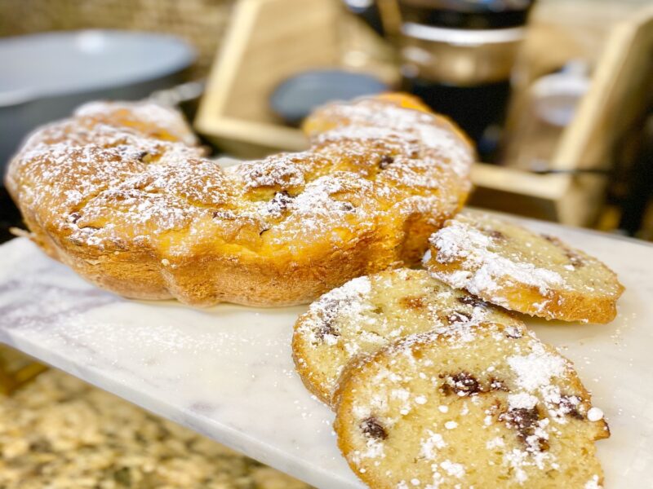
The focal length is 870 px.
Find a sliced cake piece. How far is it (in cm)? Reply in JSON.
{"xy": [379, 320], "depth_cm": 34.3}
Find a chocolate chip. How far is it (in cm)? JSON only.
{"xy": [522, 422], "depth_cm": 30.1}
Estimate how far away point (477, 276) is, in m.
0.334
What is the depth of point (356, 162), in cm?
37.2
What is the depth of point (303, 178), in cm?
36.4
